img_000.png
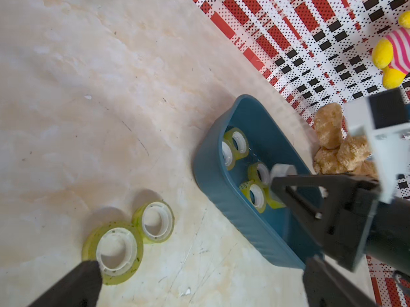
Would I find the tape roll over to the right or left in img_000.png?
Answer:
left
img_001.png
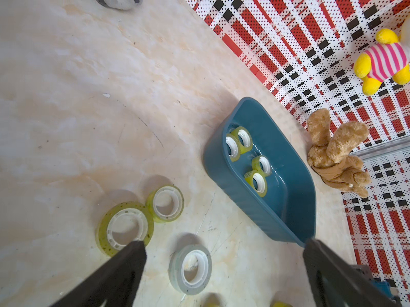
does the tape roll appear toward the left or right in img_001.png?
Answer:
left
